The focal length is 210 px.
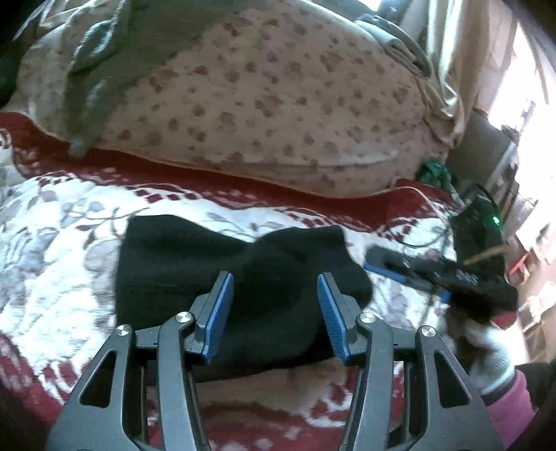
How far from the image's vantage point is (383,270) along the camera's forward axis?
0.548 ft

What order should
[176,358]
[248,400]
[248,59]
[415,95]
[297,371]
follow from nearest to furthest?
[176,358] → [248,400] → [297,371] → [248,59] → [415,95]

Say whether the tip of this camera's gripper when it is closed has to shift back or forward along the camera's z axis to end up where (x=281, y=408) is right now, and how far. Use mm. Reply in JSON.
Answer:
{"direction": "forward", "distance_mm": 20}

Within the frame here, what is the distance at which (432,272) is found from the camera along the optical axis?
0.425 ft

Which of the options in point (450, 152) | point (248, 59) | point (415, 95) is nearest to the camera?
point (248, 59)

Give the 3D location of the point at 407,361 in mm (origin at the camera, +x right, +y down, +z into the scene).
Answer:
(56, 57, 64)

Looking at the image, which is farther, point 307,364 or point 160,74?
point 160,74

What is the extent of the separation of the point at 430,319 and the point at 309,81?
0.605 metres

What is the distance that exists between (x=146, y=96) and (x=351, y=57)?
0.528 meters

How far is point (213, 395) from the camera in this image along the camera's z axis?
142 millimetres

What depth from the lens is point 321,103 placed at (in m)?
0.479

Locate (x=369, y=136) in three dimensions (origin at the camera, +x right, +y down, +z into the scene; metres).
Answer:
(0.274, -0.266, 0.541)

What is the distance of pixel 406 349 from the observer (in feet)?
0.211

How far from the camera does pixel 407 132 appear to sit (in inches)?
22.32

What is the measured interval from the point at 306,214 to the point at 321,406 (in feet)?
1.112

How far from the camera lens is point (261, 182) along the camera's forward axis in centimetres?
47.1

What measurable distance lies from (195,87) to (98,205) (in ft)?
1.048

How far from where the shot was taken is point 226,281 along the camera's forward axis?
0.113 m

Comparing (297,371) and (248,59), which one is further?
(248,59)

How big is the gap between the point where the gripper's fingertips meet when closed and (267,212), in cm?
24.7

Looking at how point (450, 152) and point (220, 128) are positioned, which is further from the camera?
point (450, 152)

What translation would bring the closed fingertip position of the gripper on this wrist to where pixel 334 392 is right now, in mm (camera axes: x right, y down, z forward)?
(64, 141, 41)

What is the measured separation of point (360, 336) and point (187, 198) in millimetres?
328

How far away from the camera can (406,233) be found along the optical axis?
1.537 ft

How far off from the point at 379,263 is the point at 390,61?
0.662 meters

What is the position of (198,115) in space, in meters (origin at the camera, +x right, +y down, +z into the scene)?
(-0.161, -0.237, 0.389)

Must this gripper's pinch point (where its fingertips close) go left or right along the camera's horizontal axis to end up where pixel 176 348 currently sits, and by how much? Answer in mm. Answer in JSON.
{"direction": "left", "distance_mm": 35}
